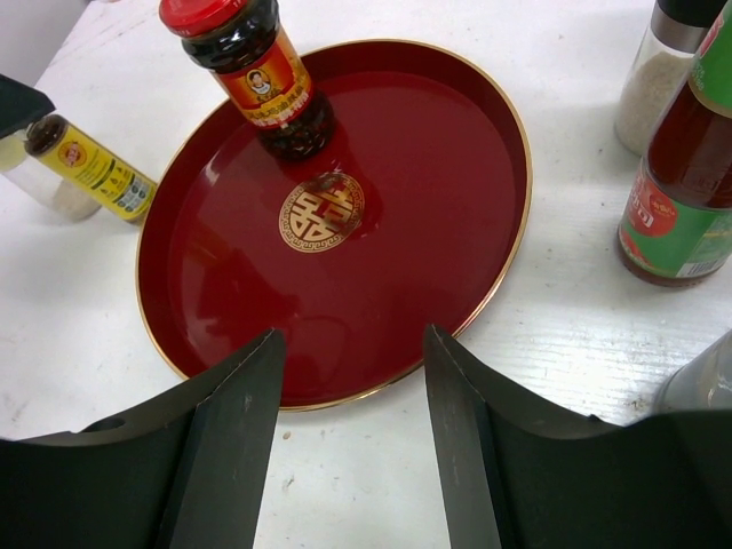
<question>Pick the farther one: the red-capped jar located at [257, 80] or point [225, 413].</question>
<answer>red-capped jar located at [257, 80]</answer>
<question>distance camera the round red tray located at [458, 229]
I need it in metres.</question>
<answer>0.296</answer>
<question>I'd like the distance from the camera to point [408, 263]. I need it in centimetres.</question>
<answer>29.8</answer>
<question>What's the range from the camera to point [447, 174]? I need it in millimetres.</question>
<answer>317</answer>
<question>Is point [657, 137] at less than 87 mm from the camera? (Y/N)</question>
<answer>N.</answer>
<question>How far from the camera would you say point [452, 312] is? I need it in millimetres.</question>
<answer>273</answer>
